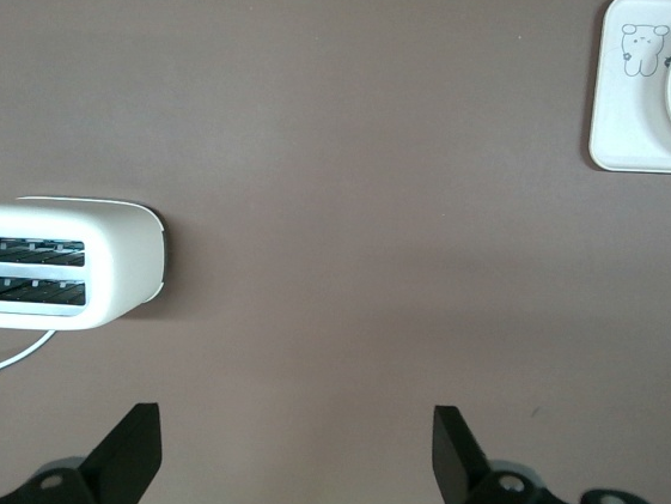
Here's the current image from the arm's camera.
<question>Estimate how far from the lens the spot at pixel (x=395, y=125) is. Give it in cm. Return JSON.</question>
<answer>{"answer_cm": 61.1}</answer>
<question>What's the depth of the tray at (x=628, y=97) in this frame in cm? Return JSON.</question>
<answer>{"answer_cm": 60.9}</answer>
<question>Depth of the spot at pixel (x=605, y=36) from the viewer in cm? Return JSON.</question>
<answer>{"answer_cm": 60.0}</answer>
